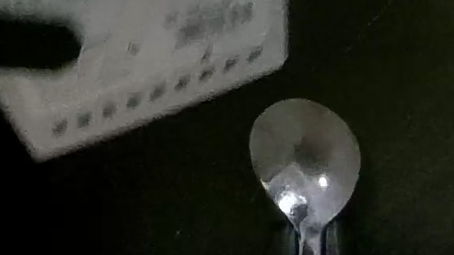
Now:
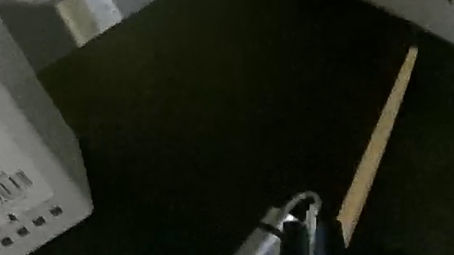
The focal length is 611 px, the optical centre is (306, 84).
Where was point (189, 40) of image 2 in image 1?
out of view
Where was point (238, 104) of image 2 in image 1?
out of view
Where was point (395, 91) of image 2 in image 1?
out of view
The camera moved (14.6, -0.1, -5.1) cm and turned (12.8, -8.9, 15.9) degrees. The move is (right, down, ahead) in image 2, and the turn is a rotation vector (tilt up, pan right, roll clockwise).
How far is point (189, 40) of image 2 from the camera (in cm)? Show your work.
Match in image 1: out of view, so can't triangulate
Estimated depth ≈ 35.0 cm
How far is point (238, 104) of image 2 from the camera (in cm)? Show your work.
Match in image 1: out of view, so can't triangulate
Estimated depth ≈ 28.8 cm
